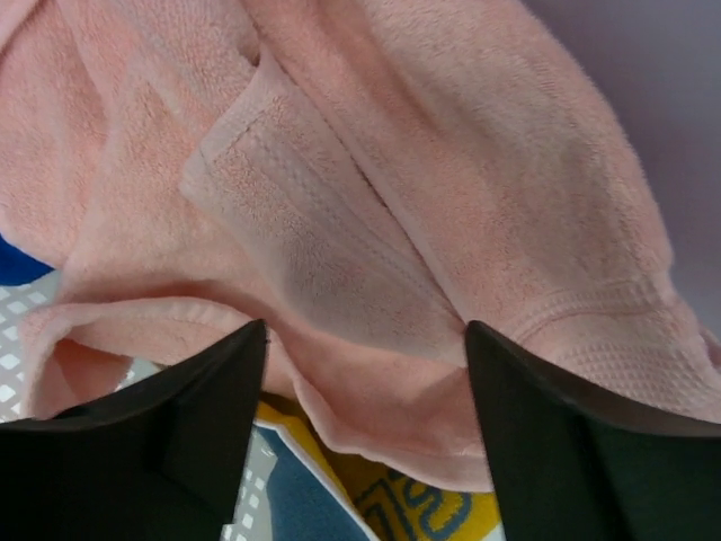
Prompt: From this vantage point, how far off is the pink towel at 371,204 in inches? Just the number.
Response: 6.1

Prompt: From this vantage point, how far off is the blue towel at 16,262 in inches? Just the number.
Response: 7.8

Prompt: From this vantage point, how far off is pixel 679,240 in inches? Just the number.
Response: 6.9

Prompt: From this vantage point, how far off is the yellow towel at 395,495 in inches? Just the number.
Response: 8.7

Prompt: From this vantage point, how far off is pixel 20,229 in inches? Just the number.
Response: 7.2

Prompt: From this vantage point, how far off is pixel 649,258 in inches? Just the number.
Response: 5.1

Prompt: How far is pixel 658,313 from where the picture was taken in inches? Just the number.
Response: 5.4

